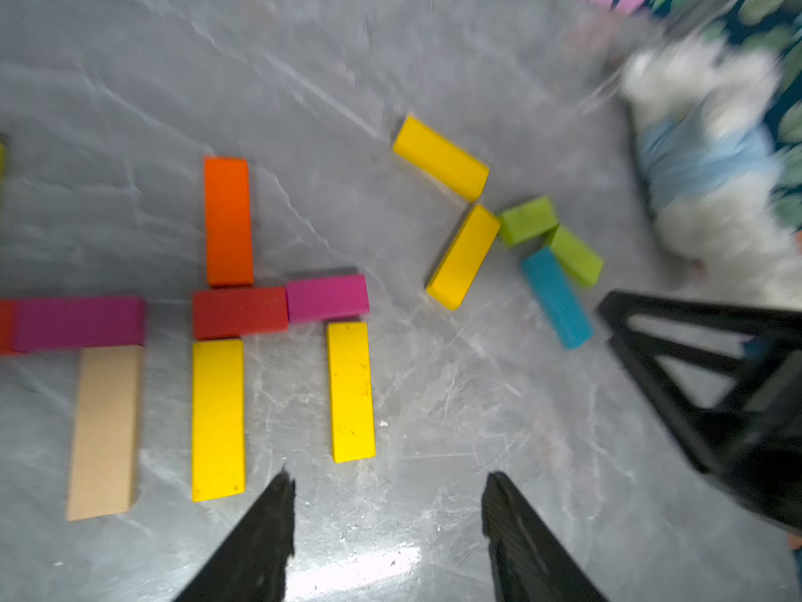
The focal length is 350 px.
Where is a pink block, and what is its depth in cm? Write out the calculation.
Location: (324, 298)
Opposite edges: (288, 303), (367, 294)
Apparent size = sqrt((367 - 288)^2 + (303 - 294)^2) = 80 px
Real size: about 5.8 cm
Distance from the camera = focal length * real size / apparent size = 350 * 5.8 / 80 = 25.4 cm
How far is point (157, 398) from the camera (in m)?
0.226
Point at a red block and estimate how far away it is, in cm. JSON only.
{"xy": [234, 313], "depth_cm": 23.6}
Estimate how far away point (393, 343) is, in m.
0.281
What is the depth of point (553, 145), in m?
0.383
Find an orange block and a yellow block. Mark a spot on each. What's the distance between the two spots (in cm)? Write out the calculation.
Orange block: pixel (227, 172), depth: about 25.3 cm
Yellow block: pixel (420, 146), depth: about 31.0 cm
Difference across the image: about 15.0 cm
Depth difference = 31.0 - 25.3 = 5.7 cm
Straight-line distance = sqrt(difference across the image^2 + depth difference^2) = sqrt(15.0^2 + 5.7^2) = 16.0 cm
